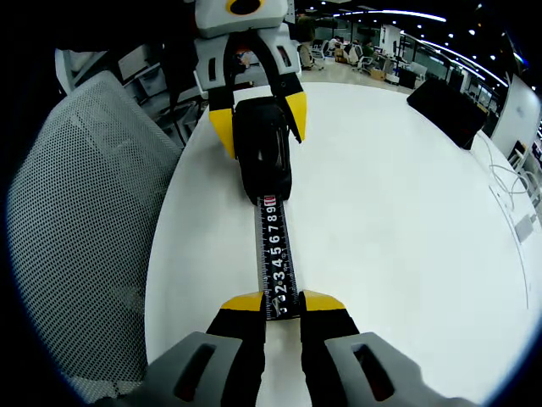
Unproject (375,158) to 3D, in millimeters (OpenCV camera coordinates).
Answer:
(129, -65, 206)

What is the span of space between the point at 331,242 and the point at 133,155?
25.4 cm

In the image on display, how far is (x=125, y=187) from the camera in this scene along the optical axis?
0.514ft

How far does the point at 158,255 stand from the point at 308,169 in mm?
187

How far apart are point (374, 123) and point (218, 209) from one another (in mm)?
294

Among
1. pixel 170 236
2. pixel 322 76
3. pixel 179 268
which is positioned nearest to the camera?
pixel 179 268

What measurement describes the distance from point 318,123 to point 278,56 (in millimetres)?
156

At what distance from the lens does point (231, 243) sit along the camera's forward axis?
153 millimetres

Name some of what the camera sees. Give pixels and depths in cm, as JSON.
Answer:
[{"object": "blade", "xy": [273, 246], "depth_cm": 14.0}]

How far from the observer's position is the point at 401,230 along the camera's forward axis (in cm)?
14.5

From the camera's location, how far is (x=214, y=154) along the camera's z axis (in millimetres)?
232

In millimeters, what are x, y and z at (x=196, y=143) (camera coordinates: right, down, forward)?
(-133, -105, 258)

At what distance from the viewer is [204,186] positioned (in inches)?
7.75

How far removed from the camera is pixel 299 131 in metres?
0.157

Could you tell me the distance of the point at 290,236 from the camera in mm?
153

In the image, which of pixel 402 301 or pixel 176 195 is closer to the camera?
pixel 402 301

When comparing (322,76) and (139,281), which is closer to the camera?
(139,281)

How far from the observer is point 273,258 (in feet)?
0.440
